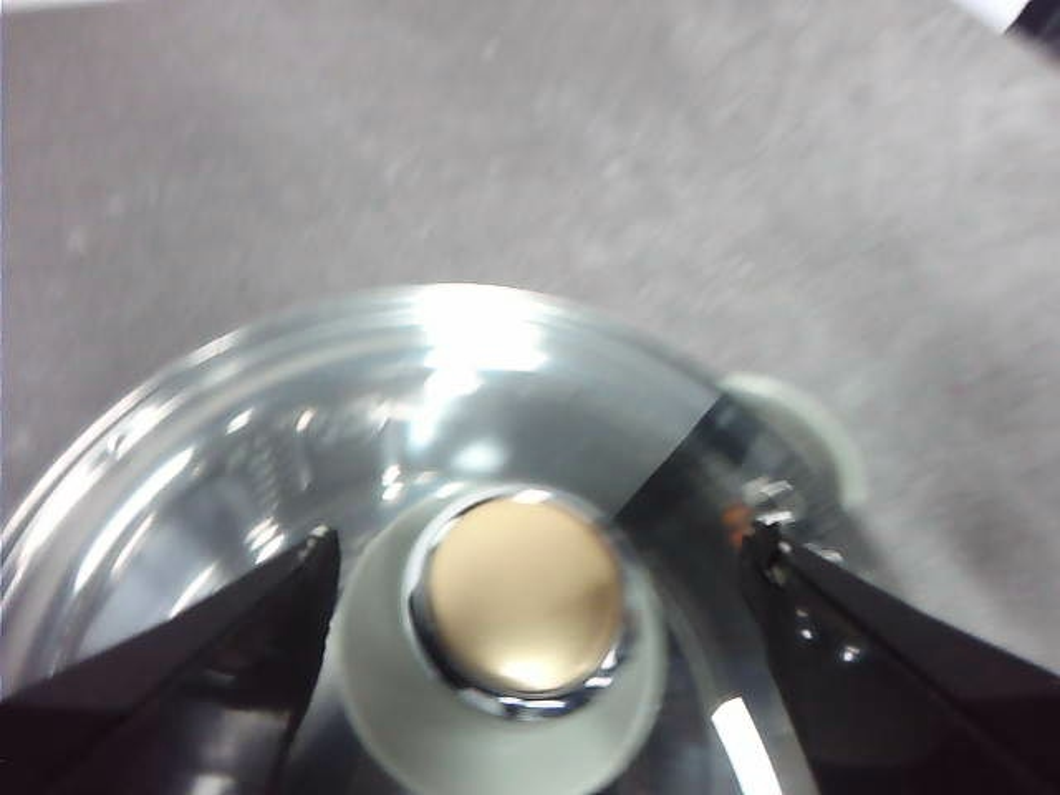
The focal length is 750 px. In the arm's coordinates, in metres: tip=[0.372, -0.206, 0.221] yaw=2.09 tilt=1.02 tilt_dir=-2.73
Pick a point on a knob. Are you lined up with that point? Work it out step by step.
Knob: at (517, 620)
Going straight down, the gripper lands at: (528, 585)
Offset right in the picture ≈ -0.003 m
Offset up in the picture ≈ -0.007 m
Picture right, in the arm's axes = (cos(yaw), sin(yaw)) = (cos(2.09), sin(2.09)) = (-0.496, 0.868)
Picture up, in the arm's axes = (-sin(yaw), cos(yaw)) = (-0.868, -0.496)
Move = offset right × picture right + offset up × picture up = -0.003 × (-0.496, 0.868) + (-0.007) × (-0.868, -0.496) = (0.008, 0.001) m
New position = tip + move = (0.372, -0.206) + (0.008, 0.001) = (0.380, -0.205) m
Distance to move = √(0.008² + 0.001²) = 0.008 m
Lined up (within 0.02 m)? 0.008 < 0.02, so yes
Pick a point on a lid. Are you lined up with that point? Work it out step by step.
Lid: at (333, 431)
Going straight down, the gripper lands at: (528, 585)
Offset right in the picture ≈ -0.052 m
Offset up in the picture ≈ 0.077 m
Picture right, in the arm's axes = (cos(yaw), sin(yaw)) = (cos(2.09), sin(2.09)) = (-0.496, 0.868)
Picture up, in the arm's axes = (-sin(yaw), cos(yaw)) = (-0.868, -0.496)
Move = offset right × picture right + offset up × picture up = -0.052 × (-0.496, 0.868) + 0.077 × (-0.868, -0.496) = (-0.041, -0.083) m
New position = tip + move = (0.372, -0.206) + (-0.041, -0.083) = (0.331, -0.289) m
Distance to move = √((-0.041)² + (-0.083)²) = 0.093 m
Lined up (within 0.02 m)? 0.093 ≥ 0.02, so no
